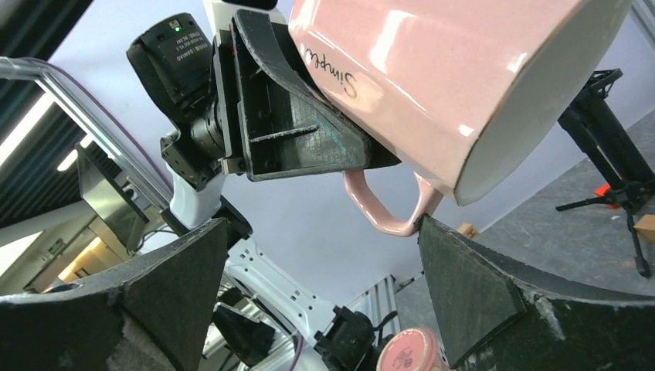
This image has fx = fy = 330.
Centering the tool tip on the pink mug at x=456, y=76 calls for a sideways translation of 0.04 m right.
